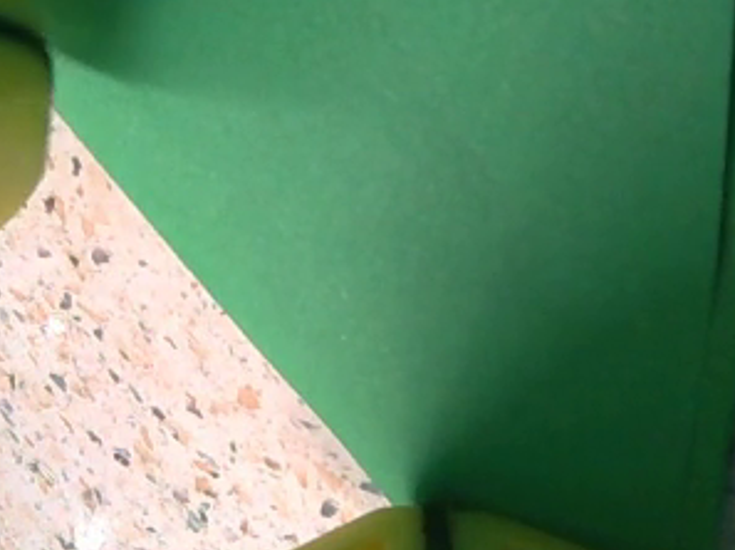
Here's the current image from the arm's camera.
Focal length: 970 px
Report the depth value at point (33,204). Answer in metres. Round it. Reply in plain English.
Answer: Roughly 0.11 meters from the viewpoint.
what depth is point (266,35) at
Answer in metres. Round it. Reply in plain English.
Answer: Around 0.08 meters.
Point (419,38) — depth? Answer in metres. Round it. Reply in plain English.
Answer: About 0.07 meters.
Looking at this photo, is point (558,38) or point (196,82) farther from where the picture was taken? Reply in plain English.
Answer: The more distant is point (196,82).
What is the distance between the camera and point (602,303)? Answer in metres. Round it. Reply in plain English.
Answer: 0.07 meters or so.
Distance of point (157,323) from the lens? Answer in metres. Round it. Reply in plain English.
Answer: 0.11 meters.
